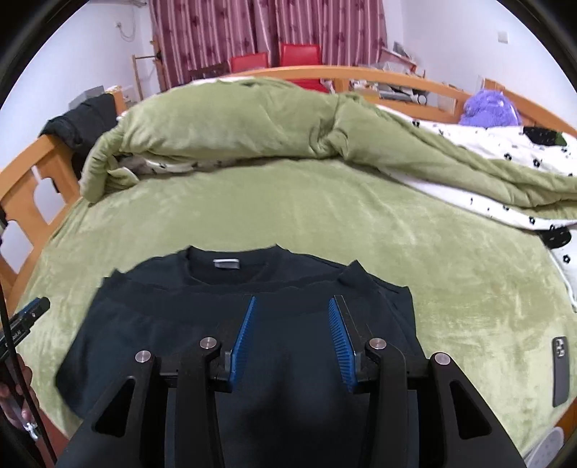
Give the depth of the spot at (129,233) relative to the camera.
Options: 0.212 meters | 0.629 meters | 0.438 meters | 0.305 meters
0.438 meters
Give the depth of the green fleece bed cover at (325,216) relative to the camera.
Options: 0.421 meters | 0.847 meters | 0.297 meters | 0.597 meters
0.421 meters
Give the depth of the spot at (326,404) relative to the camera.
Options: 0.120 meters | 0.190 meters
0.190 meters
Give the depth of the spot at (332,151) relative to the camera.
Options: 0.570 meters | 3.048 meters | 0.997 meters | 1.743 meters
0.570 meters
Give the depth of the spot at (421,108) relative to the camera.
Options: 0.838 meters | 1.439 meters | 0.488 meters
0.838 meters
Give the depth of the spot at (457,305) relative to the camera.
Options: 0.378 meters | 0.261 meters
0.261 meters
